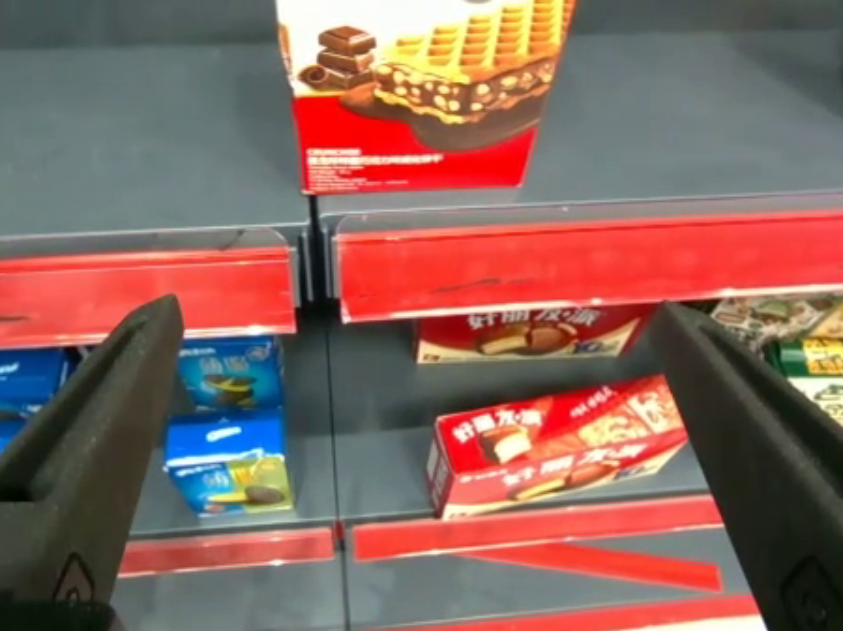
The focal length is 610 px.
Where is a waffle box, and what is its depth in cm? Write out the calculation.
Position in the image: (420, 73)
Opposite edges: (295, 97), (546, 97)
Apparent size = 546 − 295 = 251 px
Real size ≈ 9.4 cm
Distance from the camera = focal length × real size ÷ apparent size = 610 × 9.4 ÷ 251 = 22.8 cm
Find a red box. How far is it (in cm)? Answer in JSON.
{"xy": [519, 452], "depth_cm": 51.2}
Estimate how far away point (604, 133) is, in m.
0.287
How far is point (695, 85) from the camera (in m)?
0.309
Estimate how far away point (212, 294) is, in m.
0.259
